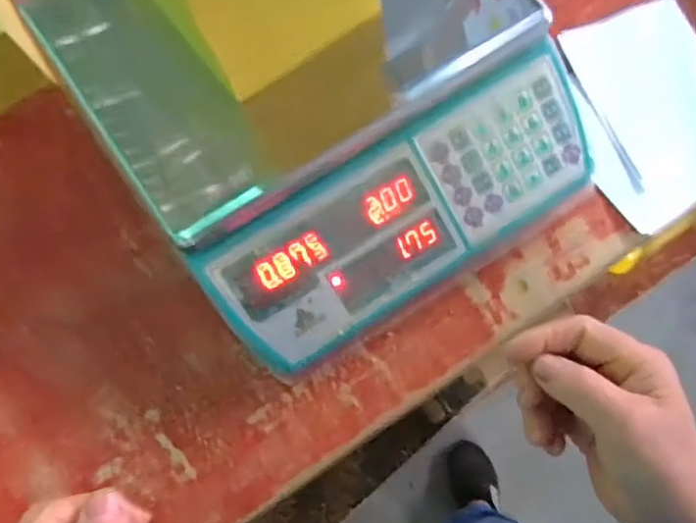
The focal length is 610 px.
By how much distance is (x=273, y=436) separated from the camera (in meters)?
0.45

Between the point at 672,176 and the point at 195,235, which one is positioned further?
the point at 672,176

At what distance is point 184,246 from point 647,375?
285mm

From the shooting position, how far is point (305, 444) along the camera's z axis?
44.7 centimetres

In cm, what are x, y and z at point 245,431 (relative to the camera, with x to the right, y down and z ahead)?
(-7.5, 12.9, 45.5)

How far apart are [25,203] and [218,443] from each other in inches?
9.96

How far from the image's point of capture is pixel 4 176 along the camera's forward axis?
55.5 cm

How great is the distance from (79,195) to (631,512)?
0.48 m

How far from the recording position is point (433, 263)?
0.45 metres

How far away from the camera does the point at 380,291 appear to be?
44.1 cm

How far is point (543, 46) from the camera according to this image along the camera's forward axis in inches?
17.37

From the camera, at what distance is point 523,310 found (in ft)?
1.51

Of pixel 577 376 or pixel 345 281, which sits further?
pixel 345 281

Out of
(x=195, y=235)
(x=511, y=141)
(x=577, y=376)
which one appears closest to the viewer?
(x=577, y=376)

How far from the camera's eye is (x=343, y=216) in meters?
0.43

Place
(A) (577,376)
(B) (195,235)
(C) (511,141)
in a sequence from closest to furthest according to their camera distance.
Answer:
(A) (577,376)
(B) (195,235)
(C) (511,141)

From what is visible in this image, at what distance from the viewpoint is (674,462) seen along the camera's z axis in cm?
26.9

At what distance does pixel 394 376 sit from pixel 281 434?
95mm

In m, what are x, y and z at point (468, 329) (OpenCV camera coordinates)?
(0.094, 0.053, 0.462)

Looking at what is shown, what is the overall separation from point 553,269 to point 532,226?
0.129ft

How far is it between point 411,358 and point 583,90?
268 mm

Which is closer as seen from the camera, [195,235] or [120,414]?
[195,235]

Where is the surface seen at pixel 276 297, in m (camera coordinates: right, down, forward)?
(-0.047, 0.027, 0.427)
